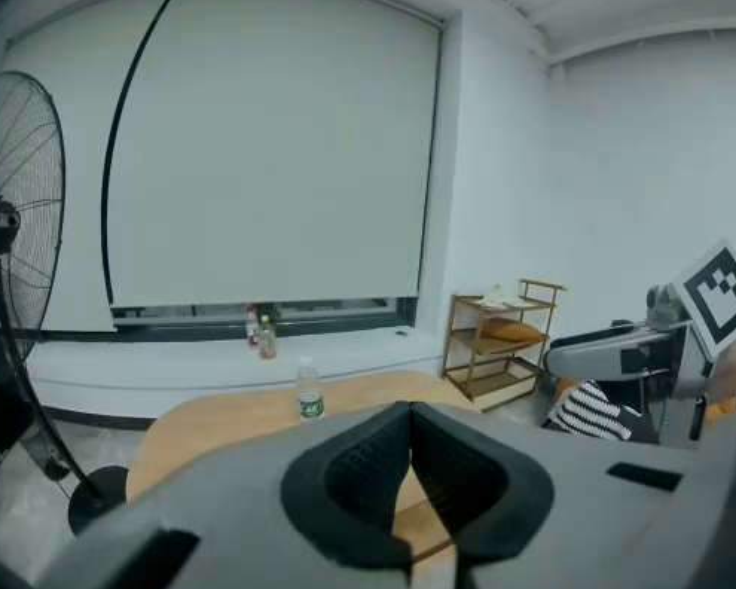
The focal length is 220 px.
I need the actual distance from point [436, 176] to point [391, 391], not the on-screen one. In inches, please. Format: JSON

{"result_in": 47.0}

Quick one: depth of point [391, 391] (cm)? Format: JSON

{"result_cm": 76.8}

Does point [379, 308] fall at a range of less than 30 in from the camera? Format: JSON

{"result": false}

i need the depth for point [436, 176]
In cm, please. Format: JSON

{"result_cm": 121.0}

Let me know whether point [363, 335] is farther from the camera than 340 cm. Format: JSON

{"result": false}

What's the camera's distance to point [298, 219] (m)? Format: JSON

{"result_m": 1.105}

